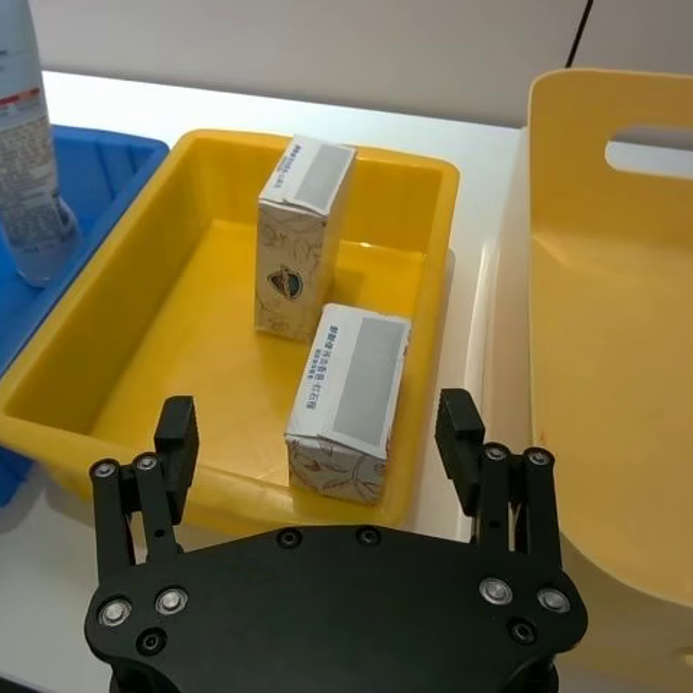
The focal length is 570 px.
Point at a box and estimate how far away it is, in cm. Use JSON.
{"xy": [340, 426], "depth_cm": 18.0}
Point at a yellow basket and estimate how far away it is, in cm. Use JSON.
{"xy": [150, 325], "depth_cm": 33.9}
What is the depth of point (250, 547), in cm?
12.2
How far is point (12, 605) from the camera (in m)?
0.250
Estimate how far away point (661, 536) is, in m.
0.263
